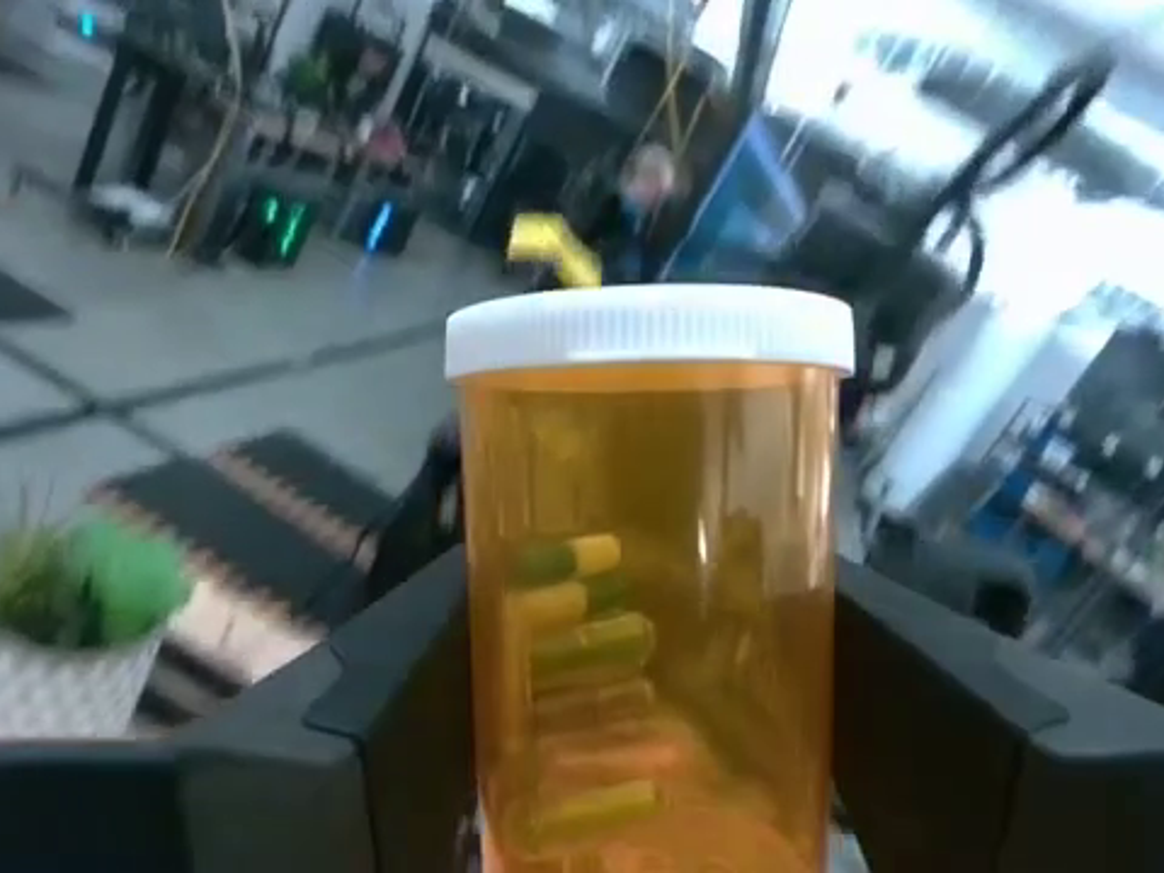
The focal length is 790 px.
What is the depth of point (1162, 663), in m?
0.490
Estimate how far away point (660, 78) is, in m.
4.675
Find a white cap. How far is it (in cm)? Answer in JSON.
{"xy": [636, 323], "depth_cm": 7.6}
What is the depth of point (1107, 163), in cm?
364.9
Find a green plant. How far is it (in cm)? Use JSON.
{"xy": [86, 583], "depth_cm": 49.0}
